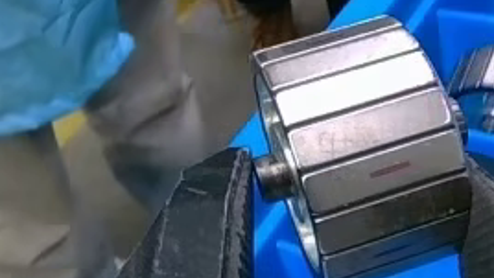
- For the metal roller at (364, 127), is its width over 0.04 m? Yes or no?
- No
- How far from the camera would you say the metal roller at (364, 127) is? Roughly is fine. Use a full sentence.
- By my estimate, the metal roller at (364, 127) is 0.09 m from the camera.
